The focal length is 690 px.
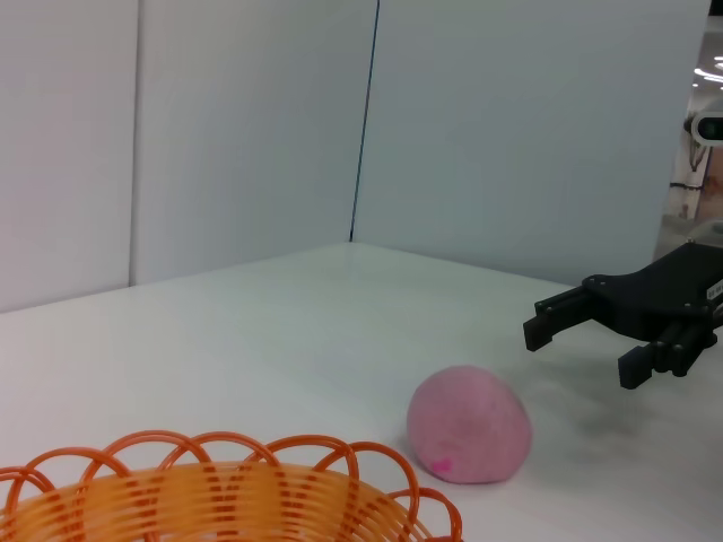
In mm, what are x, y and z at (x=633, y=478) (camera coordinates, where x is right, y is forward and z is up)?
(152, 380, -112)

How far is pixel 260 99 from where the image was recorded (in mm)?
699

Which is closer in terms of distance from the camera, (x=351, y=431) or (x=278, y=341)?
(x=351, y=431)

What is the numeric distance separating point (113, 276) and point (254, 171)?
0.192m

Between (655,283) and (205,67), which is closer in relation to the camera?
(655,283)

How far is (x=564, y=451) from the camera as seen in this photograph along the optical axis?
0.400 metres

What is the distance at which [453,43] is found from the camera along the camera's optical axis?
2.712 ft

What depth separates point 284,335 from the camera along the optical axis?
1.762 feet

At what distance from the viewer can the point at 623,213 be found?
779 millimetres

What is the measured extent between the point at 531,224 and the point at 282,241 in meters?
0.297

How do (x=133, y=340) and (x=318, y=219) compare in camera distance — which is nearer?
(x=133, y=340)

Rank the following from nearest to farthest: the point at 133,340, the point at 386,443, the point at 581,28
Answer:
1. the point at 386,443
2. the point at 133,340
3. the point at 581,28

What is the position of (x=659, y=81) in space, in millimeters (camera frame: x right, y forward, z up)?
(325, 740, 205)

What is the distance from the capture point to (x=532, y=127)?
806 millimetres

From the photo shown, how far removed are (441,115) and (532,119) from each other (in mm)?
111

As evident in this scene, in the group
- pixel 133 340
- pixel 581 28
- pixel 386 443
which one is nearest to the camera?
pixel 386 443

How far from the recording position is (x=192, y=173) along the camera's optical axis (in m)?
0.644

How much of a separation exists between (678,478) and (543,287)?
16.11 inches

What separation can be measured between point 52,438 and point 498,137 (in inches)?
24.49

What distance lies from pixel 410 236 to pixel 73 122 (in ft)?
1.549

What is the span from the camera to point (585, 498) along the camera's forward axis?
354 millimetres

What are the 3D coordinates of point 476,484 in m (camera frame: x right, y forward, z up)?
(0.062, 0.350, -0.107)

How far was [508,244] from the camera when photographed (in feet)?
2.766
